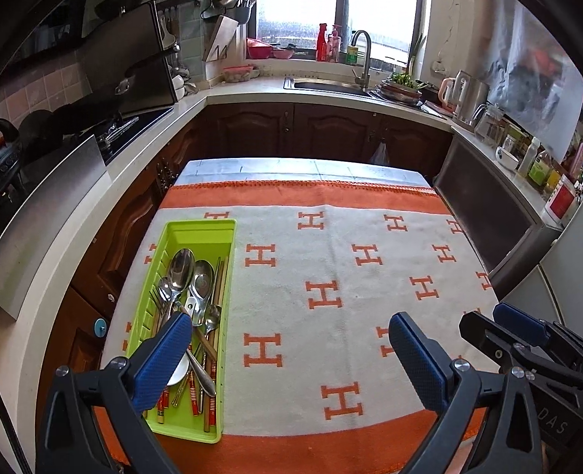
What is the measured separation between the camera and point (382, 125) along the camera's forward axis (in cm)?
85.3

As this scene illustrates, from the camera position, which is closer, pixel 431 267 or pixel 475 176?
pixel 431 267

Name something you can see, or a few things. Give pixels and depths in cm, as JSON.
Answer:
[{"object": "stove", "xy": [129, 123], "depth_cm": 54.5}, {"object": "lime-green utensil tray", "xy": [182, 233], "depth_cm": 35.2}]

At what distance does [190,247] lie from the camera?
35.8 cm

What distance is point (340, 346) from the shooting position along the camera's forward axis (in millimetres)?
266

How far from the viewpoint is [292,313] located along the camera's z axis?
0.296 meters

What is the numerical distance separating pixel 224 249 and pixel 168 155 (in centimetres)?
40.8

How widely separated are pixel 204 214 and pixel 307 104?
65.0 centimetres

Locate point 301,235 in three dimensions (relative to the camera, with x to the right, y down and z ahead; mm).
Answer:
(17, -2, 394)

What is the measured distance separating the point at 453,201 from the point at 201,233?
101.9cm

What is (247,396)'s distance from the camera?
0.216 m

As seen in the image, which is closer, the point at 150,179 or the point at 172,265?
the point at 172,265

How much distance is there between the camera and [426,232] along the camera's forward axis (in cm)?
42.5

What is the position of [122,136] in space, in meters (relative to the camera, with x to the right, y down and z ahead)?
(-0.471, -0.289, 0.487)

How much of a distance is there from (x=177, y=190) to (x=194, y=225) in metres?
0.180

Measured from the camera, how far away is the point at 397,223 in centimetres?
43.6

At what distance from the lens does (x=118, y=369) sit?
0.187 ft

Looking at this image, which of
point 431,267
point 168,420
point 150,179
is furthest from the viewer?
point 150,179
